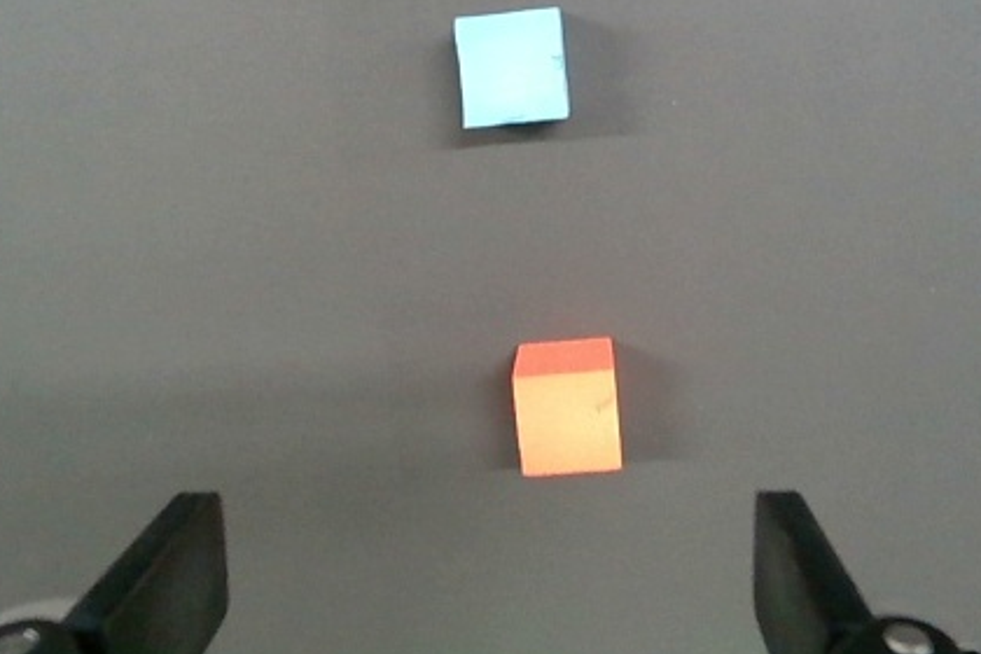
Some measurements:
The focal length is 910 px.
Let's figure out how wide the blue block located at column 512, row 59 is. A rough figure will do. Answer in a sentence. The width of the blue block located at column 512, row 59 is 6 cm.
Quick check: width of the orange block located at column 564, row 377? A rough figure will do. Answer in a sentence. The estimated width of the orange block located at column 564, row 377 is 6 cm.
